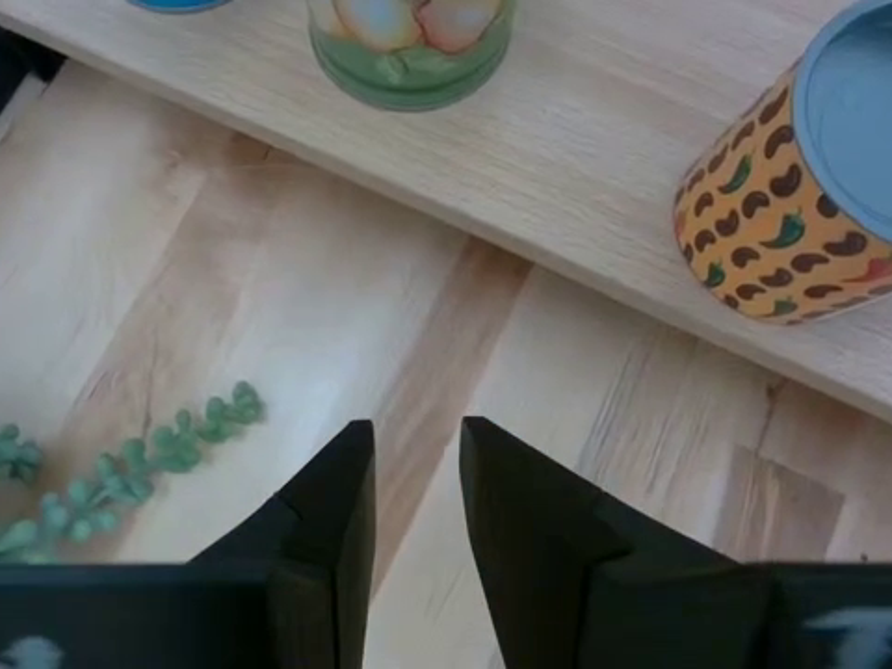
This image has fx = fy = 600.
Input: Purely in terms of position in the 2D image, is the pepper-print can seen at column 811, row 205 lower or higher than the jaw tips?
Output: The pepper-print can seen at column 811, row 205 is higher in the 2D image.
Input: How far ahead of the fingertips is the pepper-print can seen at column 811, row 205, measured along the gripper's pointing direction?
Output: 3.5 centimeters in the pointing direction.
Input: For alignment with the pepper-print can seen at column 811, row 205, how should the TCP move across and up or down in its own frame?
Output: It's 8.8 centimeters right and 3.9 centimeters up in the gripper's frame.
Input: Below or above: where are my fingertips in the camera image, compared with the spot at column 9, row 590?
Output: In the camera image, the fingertips are above the spot at column 9, row 590.
